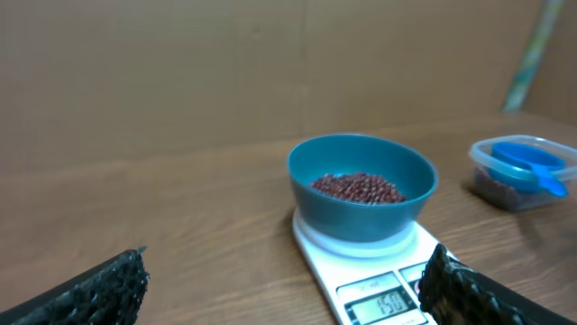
What forward distance along the approach axis separates the fingertips from the bowl at (334, 153) (cm)? Answer in JSON.
Answer: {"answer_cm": 30.6}
gripper to the display at (383, 306): go left or go right? Answer in JSON.
Answer: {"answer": "right"}
Teleop check — nudging the hand 20cm forward, would it still be short of the display at (383, 306)? Answer in JSON.
Answer: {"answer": false}
From the wrist camera, does the bowl at (334, 153) show up left or right of the gripper? Answer in JSON.
Answer: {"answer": "right"}
To aim at the display at (383, 306), must I shift up or down in what my camera sees? Answer in JSON.
Answer: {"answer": "down"}
